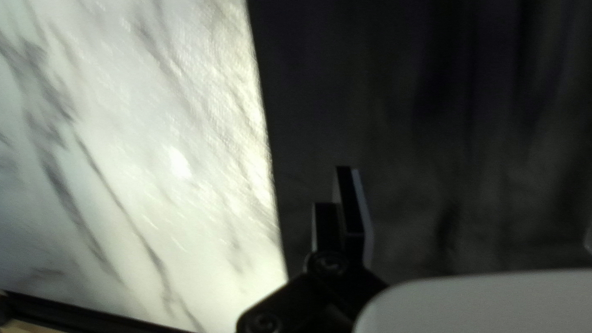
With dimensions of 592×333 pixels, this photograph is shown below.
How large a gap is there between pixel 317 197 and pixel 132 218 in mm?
143

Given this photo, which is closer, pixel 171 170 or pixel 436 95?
pixel 436 95

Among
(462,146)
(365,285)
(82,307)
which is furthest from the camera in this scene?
(82,307)

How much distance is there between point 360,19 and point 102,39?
143 millimetres

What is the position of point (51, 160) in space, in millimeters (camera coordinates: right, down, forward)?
(-170, -4, 295)

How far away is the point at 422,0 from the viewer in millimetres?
178

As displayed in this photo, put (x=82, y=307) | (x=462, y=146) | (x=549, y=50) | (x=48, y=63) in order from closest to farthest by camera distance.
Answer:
(x=549, y=50), (x=462, y=146), (x=48, y=63), (x=82, y=307)

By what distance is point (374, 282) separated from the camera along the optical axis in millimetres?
95

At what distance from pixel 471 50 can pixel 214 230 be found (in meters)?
0.184

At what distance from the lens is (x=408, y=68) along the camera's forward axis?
189mm

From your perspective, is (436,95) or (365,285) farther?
(436,95)

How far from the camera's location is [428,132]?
0.194 meters

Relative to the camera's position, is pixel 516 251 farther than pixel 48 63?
No

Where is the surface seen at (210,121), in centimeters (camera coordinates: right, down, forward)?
(-4.8, -2.5, 23.9)

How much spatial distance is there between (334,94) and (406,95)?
0.033m

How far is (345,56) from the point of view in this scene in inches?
7.70

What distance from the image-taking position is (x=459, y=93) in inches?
7.34

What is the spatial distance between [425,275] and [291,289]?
5.50 inches

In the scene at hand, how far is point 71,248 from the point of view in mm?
332

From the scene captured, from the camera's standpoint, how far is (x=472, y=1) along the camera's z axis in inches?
6.80

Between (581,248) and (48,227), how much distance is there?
354mm

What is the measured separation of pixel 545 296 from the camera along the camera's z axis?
0.236 feet

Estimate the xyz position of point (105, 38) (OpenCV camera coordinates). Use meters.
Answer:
(-0.105, -0.070, 0.237)
